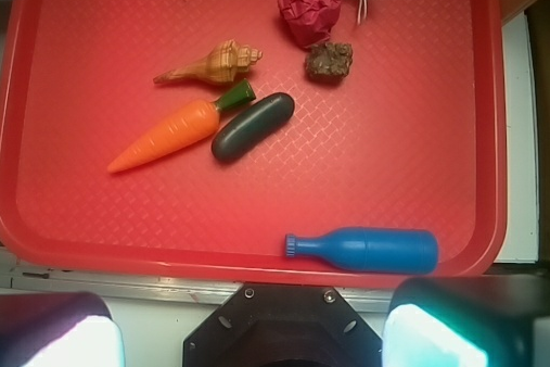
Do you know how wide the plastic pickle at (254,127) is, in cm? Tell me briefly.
Edge to edge, the plastic pickle at (254,127) spans 2.7 cm.
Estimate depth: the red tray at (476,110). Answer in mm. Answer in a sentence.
In this image, the depth of the red tray at (476,110) is roughly 286 mm.
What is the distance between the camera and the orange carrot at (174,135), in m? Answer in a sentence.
The distance from the camera to the orange carrot at (174,135) is 0.266 m.
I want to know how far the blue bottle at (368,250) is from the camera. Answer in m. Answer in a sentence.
From the lens, the blue bottle at (368,250) is about 0.255 m away.
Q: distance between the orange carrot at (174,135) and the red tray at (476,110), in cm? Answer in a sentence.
The real-world distance between the orange carrot at (174,135) and the red tray at (476,110) is approximately 24.7 cm.
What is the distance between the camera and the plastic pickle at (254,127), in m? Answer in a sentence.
The camera is separated from the plastic pickle at (254,127) by 0.269 m.
